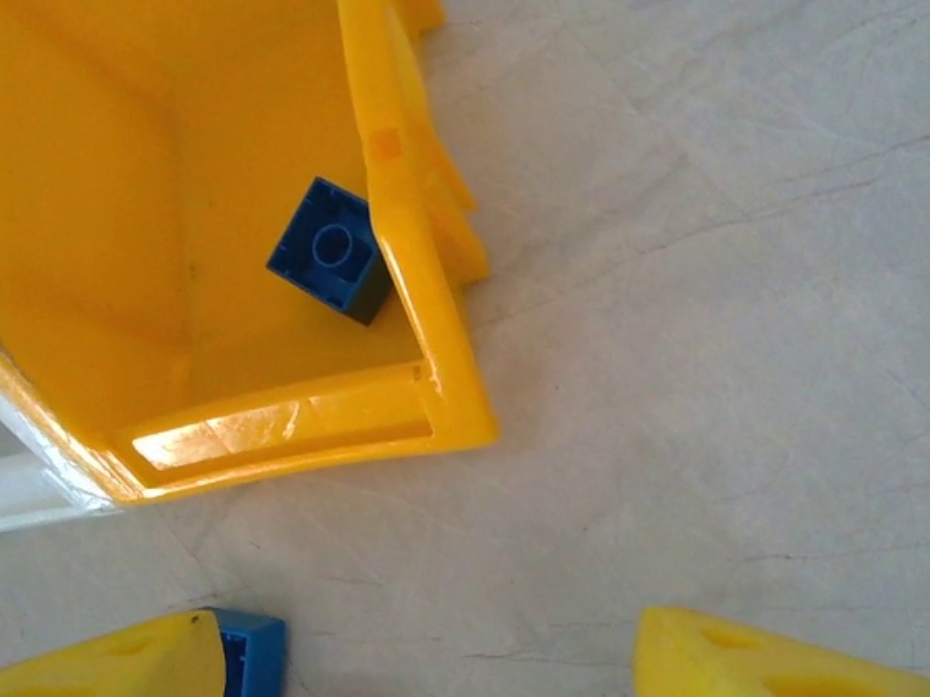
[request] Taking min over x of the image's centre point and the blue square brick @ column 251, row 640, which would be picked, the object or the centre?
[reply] The object
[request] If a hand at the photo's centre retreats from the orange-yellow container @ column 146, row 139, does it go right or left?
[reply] Right
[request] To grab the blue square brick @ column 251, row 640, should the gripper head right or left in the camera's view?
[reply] Left
